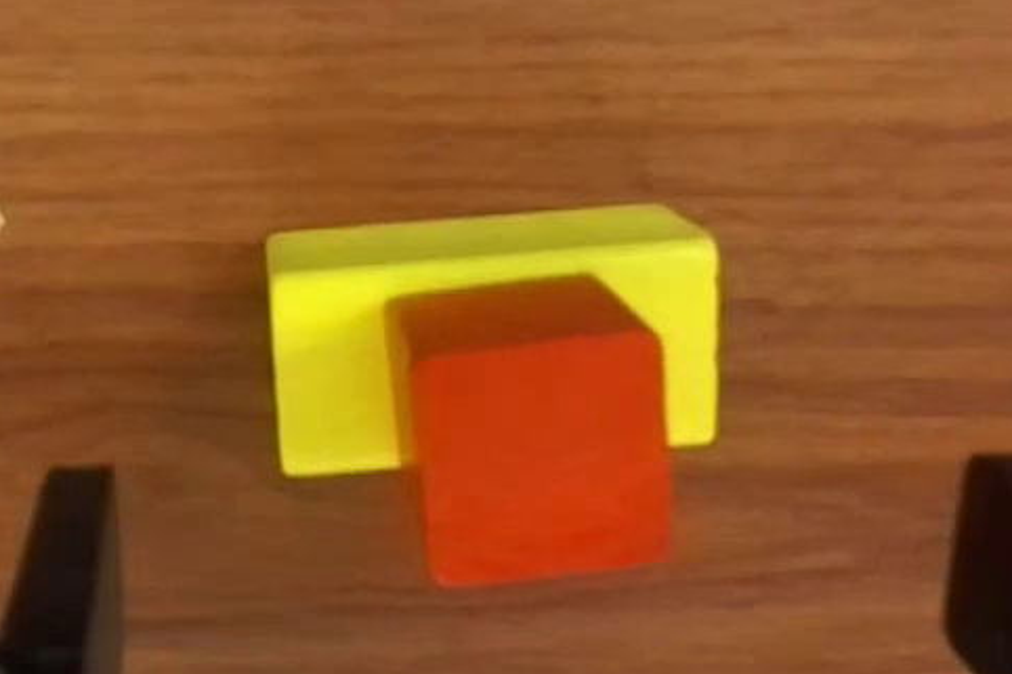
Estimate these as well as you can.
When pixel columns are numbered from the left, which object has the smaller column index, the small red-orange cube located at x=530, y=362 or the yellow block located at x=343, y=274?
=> The yellow block.
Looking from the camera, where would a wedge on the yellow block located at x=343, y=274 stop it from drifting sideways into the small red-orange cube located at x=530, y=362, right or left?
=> Right.
